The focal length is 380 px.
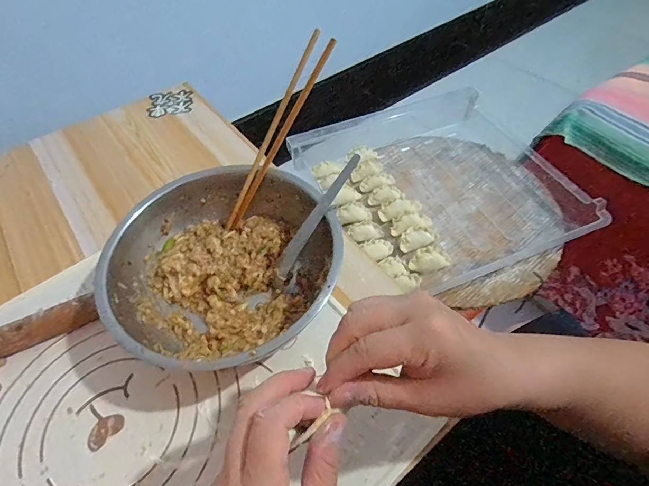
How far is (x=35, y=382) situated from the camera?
1.234 feet

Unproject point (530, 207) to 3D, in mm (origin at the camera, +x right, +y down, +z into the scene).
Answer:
(337, -58, 619)

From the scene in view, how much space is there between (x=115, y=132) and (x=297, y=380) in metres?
0.561

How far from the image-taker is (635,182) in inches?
24.60

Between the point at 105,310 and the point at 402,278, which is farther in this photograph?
the point at 402,278

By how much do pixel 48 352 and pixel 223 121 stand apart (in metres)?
0.406

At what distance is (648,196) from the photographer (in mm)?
623

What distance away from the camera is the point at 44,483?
323mm

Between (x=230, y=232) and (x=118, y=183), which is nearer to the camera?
(x=230, y=232)

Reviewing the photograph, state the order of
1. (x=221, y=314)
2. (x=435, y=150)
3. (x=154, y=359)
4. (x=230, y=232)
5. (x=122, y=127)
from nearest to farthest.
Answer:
(x=154, y=359), (x=221, y=314), (x=230, y=232), (x=122, y=127), (x=435, y=150)

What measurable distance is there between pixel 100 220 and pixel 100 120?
241mm

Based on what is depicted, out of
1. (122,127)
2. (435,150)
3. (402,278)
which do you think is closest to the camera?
(402,278)

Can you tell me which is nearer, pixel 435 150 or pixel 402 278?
pixel 402 278

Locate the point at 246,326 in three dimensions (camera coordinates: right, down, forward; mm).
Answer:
(-80, 85, 387)

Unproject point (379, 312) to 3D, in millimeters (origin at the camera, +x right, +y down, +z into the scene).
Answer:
(34, 42, 230)

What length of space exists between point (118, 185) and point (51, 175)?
0.381 feet

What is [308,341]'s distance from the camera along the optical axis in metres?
0.394

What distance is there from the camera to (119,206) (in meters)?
0.508

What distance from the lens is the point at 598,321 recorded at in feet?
2.664

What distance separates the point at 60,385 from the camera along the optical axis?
37.2cm

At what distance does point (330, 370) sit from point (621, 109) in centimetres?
77.6

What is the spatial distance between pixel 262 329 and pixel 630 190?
661 mm

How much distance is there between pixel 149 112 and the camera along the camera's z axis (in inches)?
25.54
